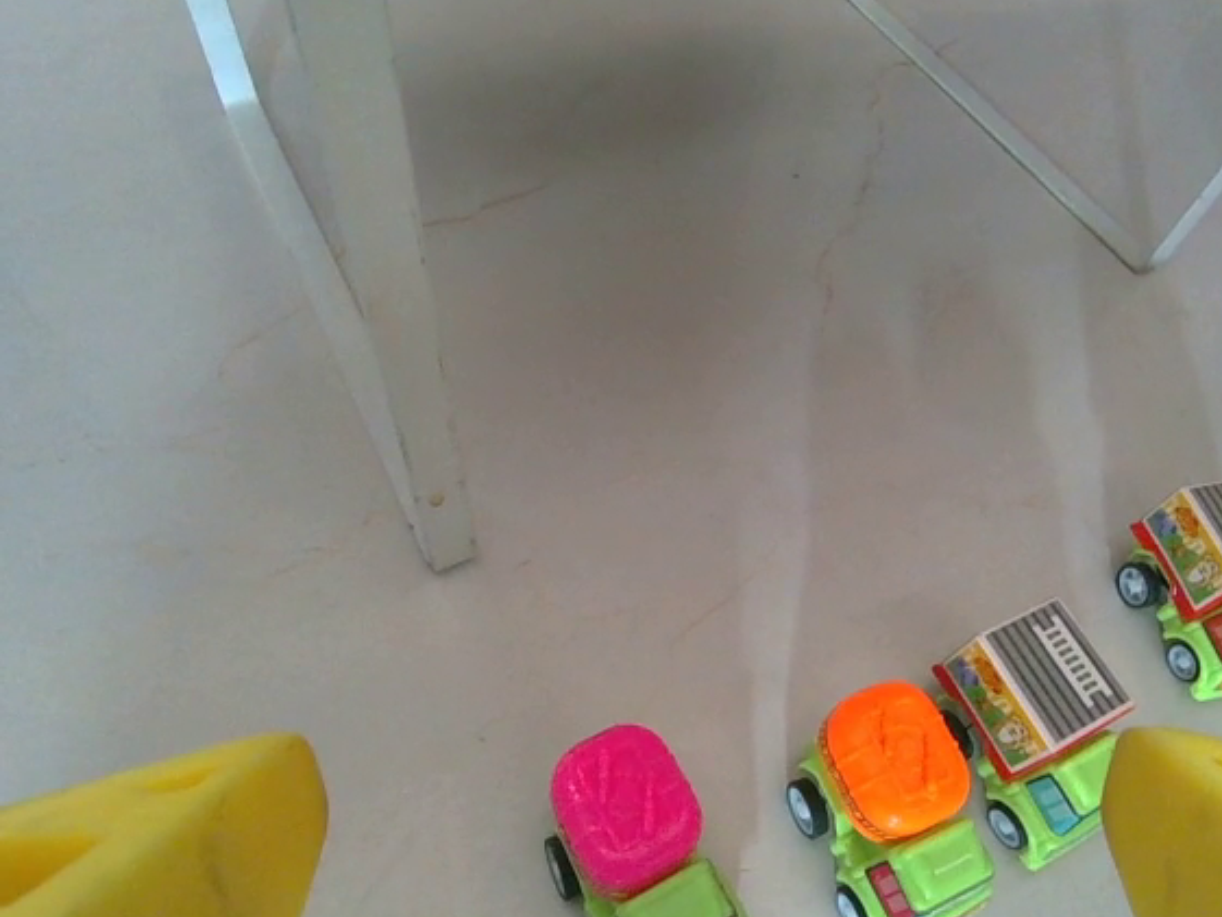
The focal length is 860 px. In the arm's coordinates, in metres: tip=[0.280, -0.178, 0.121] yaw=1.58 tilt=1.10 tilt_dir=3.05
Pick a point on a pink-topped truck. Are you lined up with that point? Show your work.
Pink-topped truck: pixel (632, 828)
Spot straight below the gripper: (635, 900)
Error right in the image ~ -0.001 m
Error up in the image ~ 0.012 m
Image right, in the arm's axes = (cos(yaw), sin(yaw)) = (cos(1.58), sin(1.58)) = (-0.009, 1.000)
Image up, in the arm's axes = (-sin(yaw), cos(yaw)) = (-1.000, -0.009)
Move = error right * image right + error up * image up = -0.001 * (-0.009, 1.000) + 0.012 * (-1.000, -0.009) = (-0.012, -0.001) m
New position = tip + move = (0.280, -0.178) + (-0.012, -0.001) = (0.268, -0.179) m
Length of the move = sqrt((-0.012)**2 + (-0.001)**2) = 0.012 m
Lined up (within 0.02 m)? 0.012 < 0.02, so yes
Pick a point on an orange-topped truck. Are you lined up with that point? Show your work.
Orange-topped truck: pixel (891, 774)
Spot straight below the gripper: (635, 900)
Error right in the image ~ 0.049 m
Error up in the image ~ 0.023 m
Image right, in the arm's axes = (cos(yaw), sin(yaw)) = (cos(1.58), sin(1.58)) = (-0.009, 1.000)
Image up, in the arm's axes = (-sin(yaw), cos(yaw)) = (-1.000, -0.009)
Move = error right * image right + error up * image up = 0.049 * (-0.009, 1.000) + 0.023 * (-1.000, -0.009) = (-0.023, 0.049) m
New position = tip + move = (0.280, -0.178) + (-0.023, 0.049) = (0.257, -0.129) m
Length of the move = sqrt((-0.023)**2 + 0.049**2) = 0.054 m
Lined up (within 0.02 m)? 0.054 >= 0.02, so no
